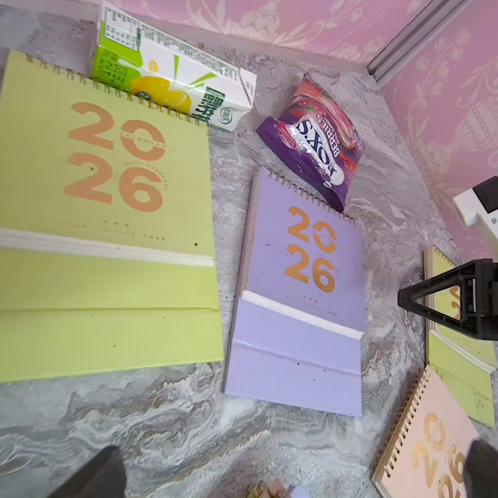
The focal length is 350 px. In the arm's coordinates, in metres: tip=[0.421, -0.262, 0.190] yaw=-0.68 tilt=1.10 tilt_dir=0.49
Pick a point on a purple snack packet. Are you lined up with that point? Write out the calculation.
Purple snack packet: at (312, 137)
Going straight down, the gripper lands at: (126, 460)
Error right in the image ≈ 0.121 m
Error up in the image ≈ 0.304 m
Image right, in the arm's axes = (cos(yaw), sin(yaw)) = (cos(-0.68), sin(-0.68)) = (0.778, -0.629)
Image up, in the arm's axes = (-sin(yaw), cos(yaw)) = (0.629, 0.778)
Move = error right × image right + error up × image up = 0.121 × (0.778, -0.629) + 0.304 × (0.629, 0.778) = (0.285, 0.160) m
Target = tip + move = (0.421, -0.262) + (0.285, 0.160) = (0.706, -0.102) m
Distance to move = √(0.285² + 0.160²) = 0.327 m
Lined up (within 0.02 m)? 0.327 ≥ 0.02, so no
